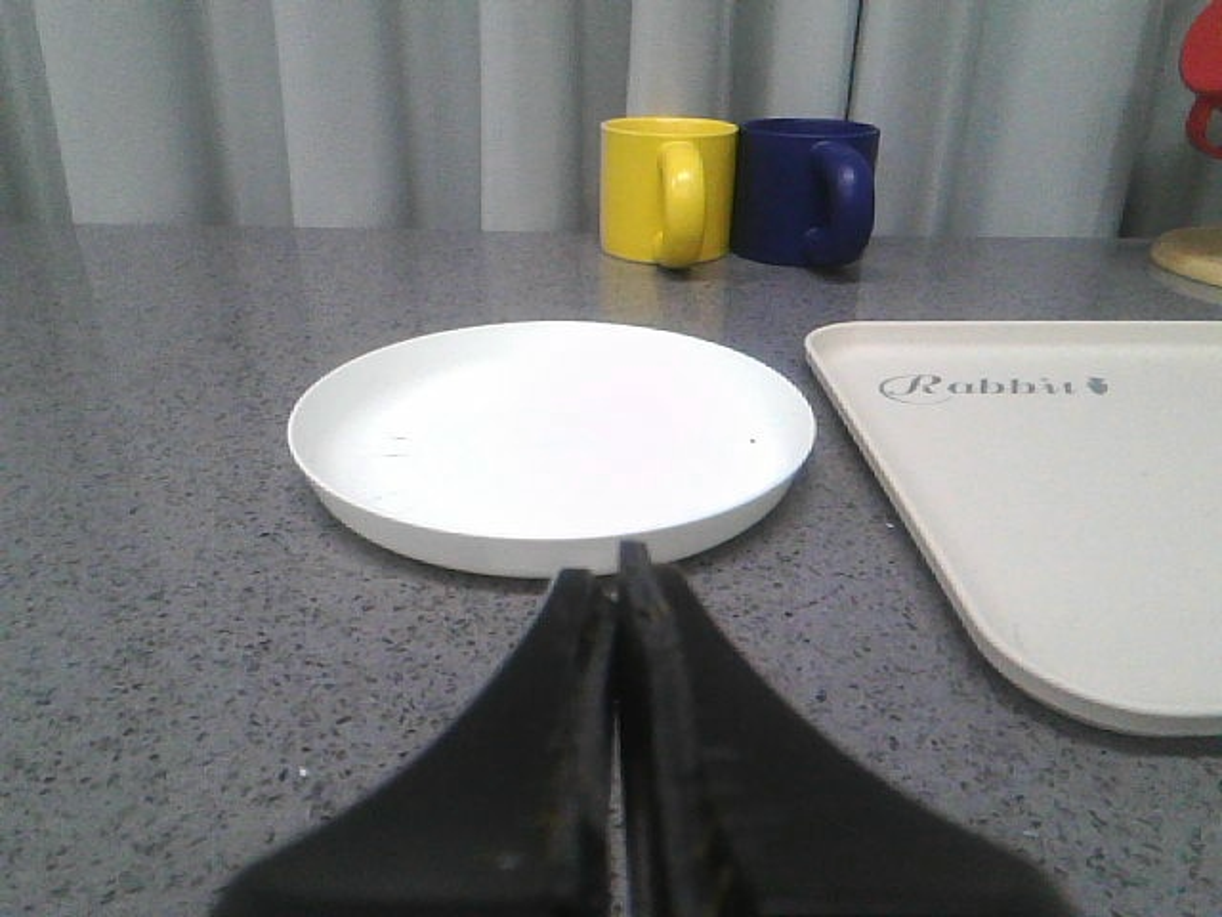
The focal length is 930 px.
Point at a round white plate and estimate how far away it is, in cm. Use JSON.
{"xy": [550, 436], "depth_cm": 35.8}
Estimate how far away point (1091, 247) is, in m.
0.648
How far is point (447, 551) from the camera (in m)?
0.267
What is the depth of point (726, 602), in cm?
26.1
